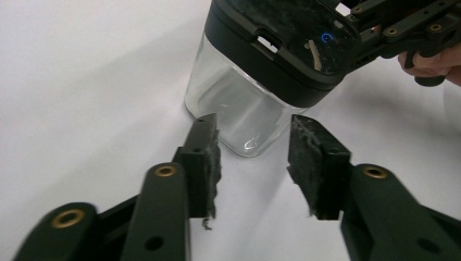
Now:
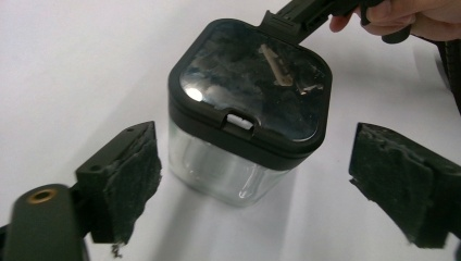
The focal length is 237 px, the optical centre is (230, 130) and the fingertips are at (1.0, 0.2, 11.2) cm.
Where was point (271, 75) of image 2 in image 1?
[305, 21]
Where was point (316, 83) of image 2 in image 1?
[345, 41]
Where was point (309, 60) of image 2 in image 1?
[343, 24]
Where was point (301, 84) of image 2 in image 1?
[333, 37]
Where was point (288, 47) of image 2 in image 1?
[326, 9]
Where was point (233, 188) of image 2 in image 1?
[240, 136]
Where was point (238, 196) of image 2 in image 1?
[244, 146]
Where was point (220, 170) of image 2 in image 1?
[235, 110]
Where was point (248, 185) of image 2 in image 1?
[257, 134]
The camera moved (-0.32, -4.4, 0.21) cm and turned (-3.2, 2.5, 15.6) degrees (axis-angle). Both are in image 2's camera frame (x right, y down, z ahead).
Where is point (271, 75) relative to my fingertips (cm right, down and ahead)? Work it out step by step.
Same point in image 1: (305, 21)
Lens distortion: small
Without the rotation = (305, 21) rotated by (3.2, -2.5, -15.6) degrees = (262, -9)
Shift in y = -9 − 75 = -84 px
Pixels from centre = -9 − 130 = -139 px
Depth = (focal length × move down − pixels from centre × move ahead) / shift = (237 × (-4.4) − (-139) × 0.21) / (-84) = (-1042.8 − (-29.19)) / (-84) = -1013.61 / (-84) = 12.1 cm
Right of the camera = (x − centre x) × depth / focal length = (271 − 230) × 12.1 / 237 = 2.1 cm
Down from the camera = (y − centre y) × depth / focal length = (75 − 130) × 12.1 / 237 = -2.8 cm
From the fingertips = (right, down, depth) − fingertips = (2.1, -2.8, 12.1) − (1.0, 0.2, 11.2) = (1.1, -3.0, 0.9) cm
If I closed now, would that point be between the fingertips? no
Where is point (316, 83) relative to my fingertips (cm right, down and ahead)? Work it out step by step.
Same point in image 1: (345, 41)
Lens distortion: small
Without the rotation = (345, 41) rotated by (3.2, -2.5, -15.6) degrees = (305, 1)
Shift in y = 1 − 83 = -82 px
Pixels from centre = 1 − 130 = -129 px
Depth = (focal length × move down − pixels from centre × move ahead) / shift = (237 × (-4.4) − (-129) × 0.21) / (-82) = (-1042.8 − (-27.09)) / (-82) = -1015.71 / (-82) = 12.4 cm
Right of the camera = (x − centre x) × depth / focal length = (316 − 230) × 12.4 / 237 = 4.5 cm
Down from the camera = (y − centre y) × depth / focal length = (83 − 130) × 12.4 / 237 = -2.5 cm
From the fingertips = (right, down, depth) − fingertips = (4.5, -2.5, 12.4) − (1.0, 0.2, 11.2) = (3.5, -2.7, 1.2) cm
If I closed now, would that point be between the fingertips? no
